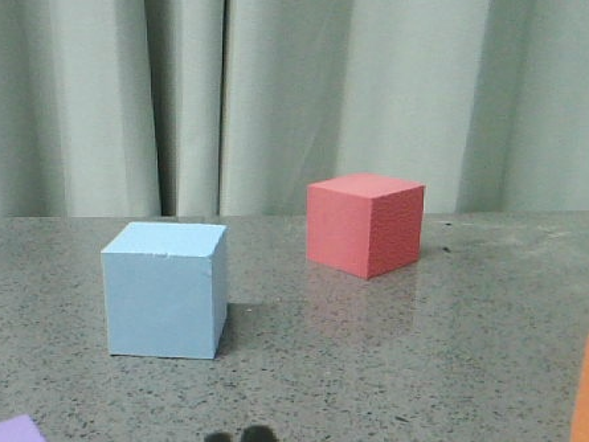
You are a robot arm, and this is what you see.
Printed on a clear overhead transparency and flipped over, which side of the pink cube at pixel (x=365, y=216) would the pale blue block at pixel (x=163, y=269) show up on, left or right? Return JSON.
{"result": "right"}
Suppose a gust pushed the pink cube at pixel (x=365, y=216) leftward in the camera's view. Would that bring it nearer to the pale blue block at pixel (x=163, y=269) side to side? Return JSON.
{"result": "yes"}
